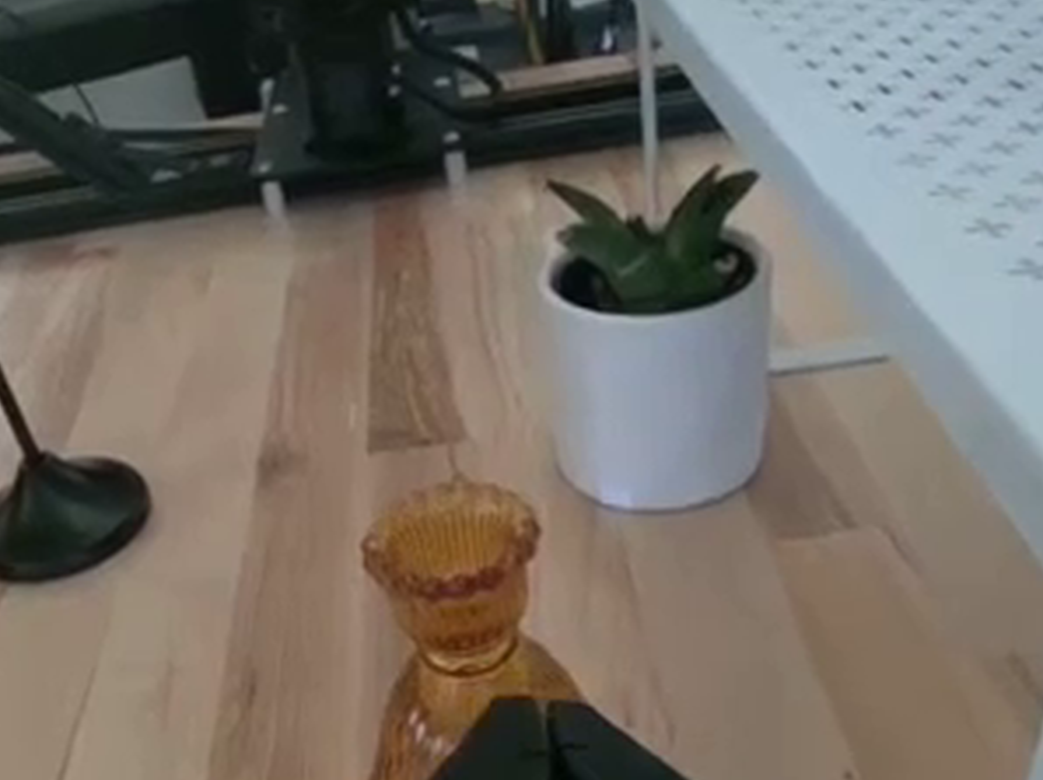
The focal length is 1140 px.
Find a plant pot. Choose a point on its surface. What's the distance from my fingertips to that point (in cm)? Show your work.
Where the fingertips would meet: pixel (545, 746), depth ≈ 10.9 cm
Plant pot: pixel (656, 376), depth ≈ 35.2 cm
Forward = object depth - fingertip depth = 35.2 - 10.9 = 24.3 cm
Right of the fingertips ≈ 5.8 cm
Down from the fingertips ≈ -7.3 cm
Distance = √(forward² + right² + down²) = √(24.3² + 5.8² + (-7.3)²) = 26.0 cm
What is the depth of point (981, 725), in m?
0.30
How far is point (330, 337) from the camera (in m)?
0.52
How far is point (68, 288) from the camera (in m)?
0.61
